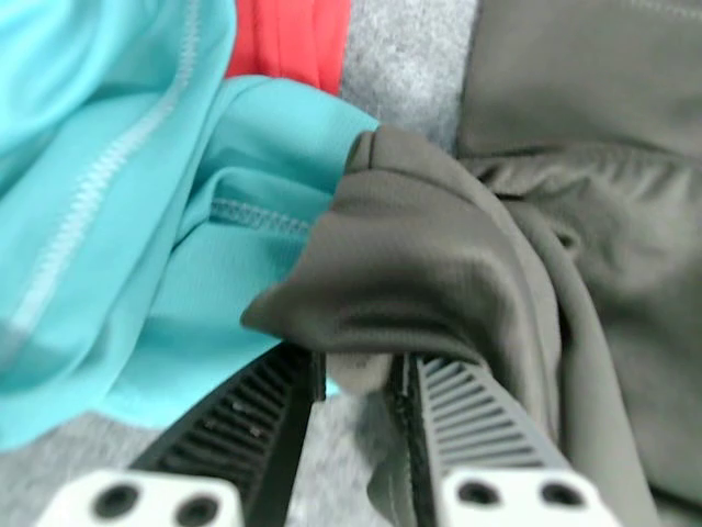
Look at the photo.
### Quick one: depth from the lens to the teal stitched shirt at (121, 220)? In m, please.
0.101 m

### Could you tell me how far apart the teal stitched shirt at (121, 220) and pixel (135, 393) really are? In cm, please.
4.1 cm

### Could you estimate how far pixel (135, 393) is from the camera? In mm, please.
115 mm

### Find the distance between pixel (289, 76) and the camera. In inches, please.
5.2 in

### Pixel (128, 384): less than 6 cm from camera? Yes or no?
no

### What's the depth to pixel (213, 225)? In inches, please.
4.7 in

